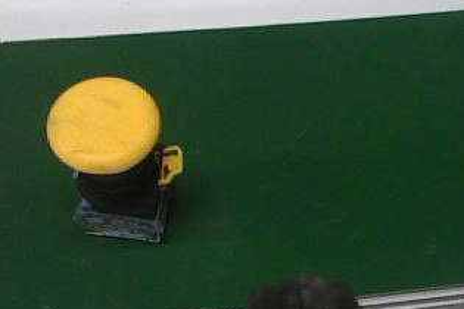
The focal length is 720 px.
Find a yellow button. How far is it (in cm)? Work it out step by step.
Position in the image: (103, 125)
Opposite edges: (47, 125), (161, 125)
Apparent size = 161 - 47 = 114 px
Real size ≈ 3.7 cm
Depth = focal length × real size / apparent size = 720 × 3.7 / 114 = 23.4 cm
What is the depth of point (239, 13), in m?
0.453
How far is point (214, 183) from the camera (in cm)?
32.0
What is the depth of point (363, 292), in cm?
29.9
